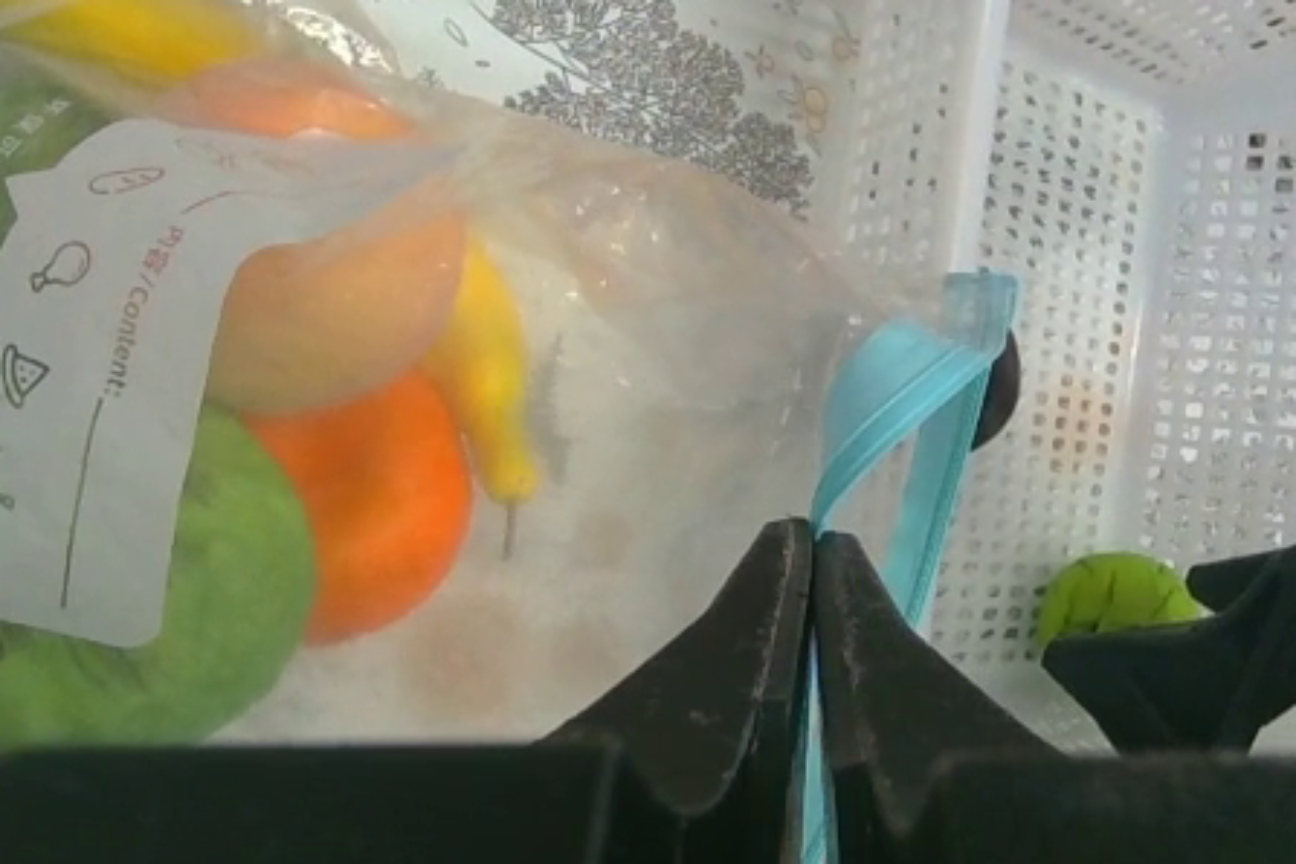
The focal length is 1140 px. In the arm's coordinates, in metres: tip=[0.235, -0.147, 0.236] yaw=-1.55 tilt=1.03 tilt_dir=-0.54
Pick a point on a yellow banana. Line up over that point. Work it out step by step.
Yellow banana: at (100, 7)
Spot straight below the gripper: (392, 464)
Offset right in the picture ≈ -0.051 m
Offset up in the picture ≈ 0.100 m
Picture right, in the arm's axes = (cos(yaw), sin(yaw)) = (cos(-1.55), sin(-1.55)) = (0.021, -1.000)
Picture up, in the arm's axes = (-sin(yaw), cos(yaw)) = (1.000, 0.021)
Move = offset right × picture right + offset up × picture up = -0.051 × (0.021, -1.000) + 0.100 × (1.000, 0.021) = (0.099, 0.053) m
Target = tip + move = (0.235, -0.147) + (0.099, 0.053) = (0.334, -0.094) m
Length of the move = √(0.099² + 0.053²) = 0.112 m
Already lined up (within 0.02 m)? 0.112 ≥ 0.02, so no
